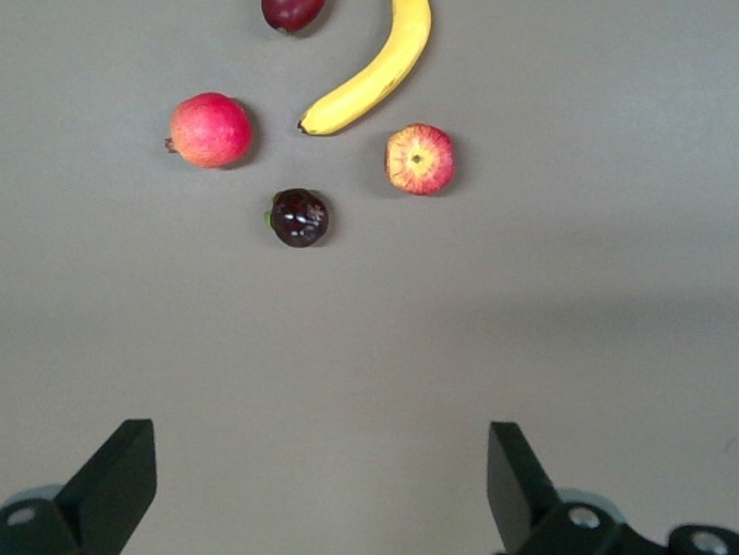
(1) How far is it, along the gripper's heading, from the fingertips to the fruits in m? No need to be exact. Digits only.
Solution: 0.41
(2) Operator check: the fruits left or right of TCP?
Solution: left
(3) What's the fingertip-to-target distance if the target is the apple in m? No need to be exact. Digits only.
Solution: 0.40
